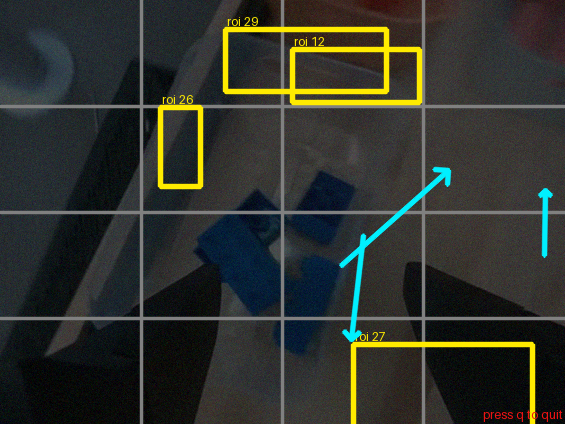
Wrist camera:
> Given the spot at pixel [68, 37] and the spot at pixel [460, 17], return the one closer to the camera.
In this photo, of the spot at pixel [68, 37] and the spot at pixel [460, 17], the one closer to the camera is the spot at pixel [460, 17].
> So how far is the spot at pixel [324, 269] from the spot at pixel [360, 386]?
As the crow flies, the spot at pixel [324, 269] to the spot at pixel [360, 386] is 9.5 centimetres.
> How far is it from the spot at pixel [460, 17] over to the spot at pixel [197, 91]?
The spot at pixel [197, 91] lies at a distance from the spot at pixel [460, 17] of about 22.3 centimetres.
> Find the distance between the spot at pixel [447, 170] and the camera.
The distance between the camera and the spot at pixel [447, 170] comes out to 29.2 centimetres.
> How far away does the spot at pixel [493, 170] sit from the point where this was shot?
From the look of it, the spot at pixel [493, 170] is 29.0 centimetres from the camera.
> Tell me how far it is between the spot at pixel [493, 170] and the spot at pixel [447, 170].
A string stretched from the spot at pixel [493, 170] to the spot at pixel [447, 170] would measure 3.4 centimetres.
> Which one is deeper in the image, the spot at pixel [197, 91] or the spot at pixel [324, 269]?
Of the spot at pixel [324, 269] and the spot at pixel [197, 91], the more remote from the camera is the spot at pixel [197, 91].
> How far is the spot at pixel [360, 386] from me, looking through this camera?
The range from the camera to the spot at pixel [360, 386] is 26.9 centimetres.
